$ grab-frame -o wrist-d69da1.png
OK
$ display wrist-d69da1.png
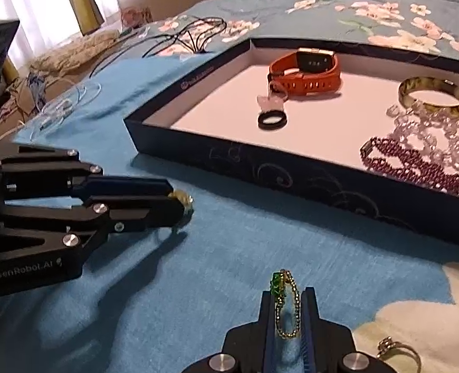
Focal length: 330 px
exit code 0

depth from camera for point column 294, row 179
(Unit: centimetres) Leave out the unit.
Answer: 17.5
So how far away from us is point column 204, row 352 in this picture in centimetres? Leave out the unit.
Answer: 12.8
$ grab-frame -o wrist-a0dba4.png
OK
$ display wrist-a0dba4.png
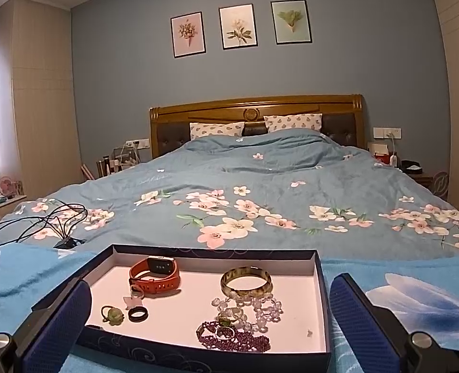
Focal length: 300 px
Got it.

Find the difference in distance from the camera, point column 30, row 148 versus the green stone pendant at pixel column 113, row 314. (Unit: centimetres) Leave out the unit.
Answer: 192.4
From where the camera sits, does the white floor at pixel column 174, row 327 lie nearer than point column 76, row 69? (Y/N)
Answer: Y
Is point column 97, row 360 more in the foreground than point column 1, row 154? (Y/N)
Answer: Y
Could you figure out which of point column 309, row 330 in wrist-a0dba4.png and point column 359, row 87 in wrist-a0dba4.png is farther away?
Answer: point column 359, row 87 in wrist-a0dba4.png
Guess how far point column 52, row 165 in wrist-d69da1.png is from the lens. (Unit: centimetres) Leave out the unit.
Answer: 17.4
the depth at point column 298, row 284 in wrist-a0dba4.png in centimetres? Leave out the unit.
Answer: 34.2
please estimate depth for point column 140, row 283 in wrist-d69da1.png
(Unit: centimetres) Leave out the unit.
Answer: 16.6
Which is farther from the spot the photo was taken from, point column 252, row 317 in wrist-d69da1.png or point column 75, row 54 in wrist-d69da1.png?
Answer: point column 75, row 54 in wrist-d69da1.png
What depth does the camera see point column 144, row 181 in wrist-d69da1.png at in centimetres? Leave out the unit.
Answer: 18.8
